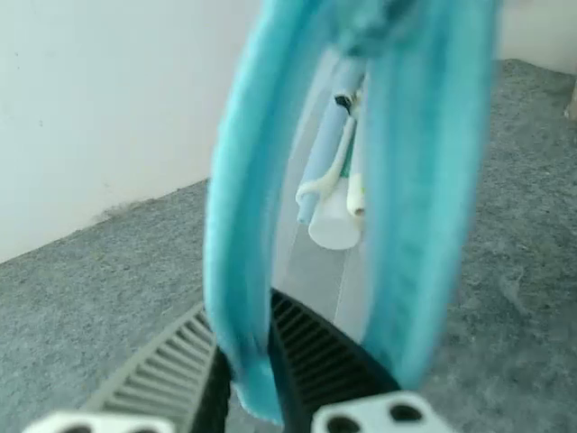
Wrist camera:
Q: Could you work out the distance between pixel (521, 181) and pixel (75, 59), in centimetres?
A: 42.7cm
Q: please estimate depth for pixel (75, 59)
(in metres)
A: 0.379m
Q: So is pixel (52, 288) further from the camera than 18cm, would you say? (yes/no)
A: yes
